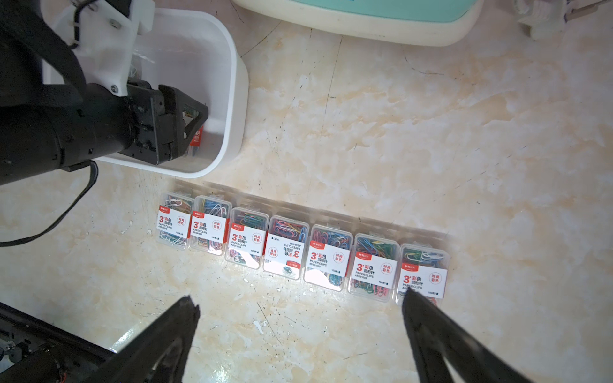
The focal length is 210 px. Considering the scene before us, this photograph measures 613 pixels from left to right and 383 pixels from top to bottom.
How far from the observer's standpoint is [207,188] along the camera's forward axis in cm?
31.0

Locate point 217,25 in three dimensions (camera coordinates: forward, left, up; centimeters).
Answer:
(22.1, 8.5, 15.4)

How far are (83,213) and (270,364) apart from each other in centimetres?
37.4

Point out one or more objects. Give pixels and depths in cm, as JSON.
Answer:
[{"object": "desk", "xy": [431, 149], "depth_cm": 25.6}, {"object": "white rounded plastic storage box", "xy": [239, 99], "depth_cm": 24.8}]

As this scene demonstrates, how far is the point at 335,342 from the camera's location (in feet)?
0.97

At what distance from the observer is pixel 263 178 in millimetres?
295

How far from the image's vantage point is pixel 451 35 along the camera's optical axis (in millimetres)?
219

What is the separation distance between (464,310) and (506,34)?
29.9 centimetres

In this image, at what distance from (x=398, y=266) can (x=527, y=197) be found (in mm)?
161

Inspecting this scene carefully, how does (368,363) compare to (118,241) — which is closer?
(368,363)

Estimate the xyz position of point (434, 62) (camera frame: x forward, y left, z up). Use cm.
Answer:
(24.8, -15.6, 13.3)

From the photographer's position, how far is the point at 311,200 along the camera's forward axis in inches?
11.26

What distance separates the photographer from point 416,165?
0.26 meters

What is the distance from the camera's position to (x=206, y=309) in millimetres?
328

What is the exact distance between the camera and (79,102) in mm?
157

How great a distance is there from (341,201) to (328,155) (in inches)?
2.29

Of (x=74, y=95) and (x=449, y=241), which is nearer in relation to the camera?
(x=74, y=95)

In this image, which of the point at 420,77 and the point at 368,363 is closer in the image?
the point at 420,77
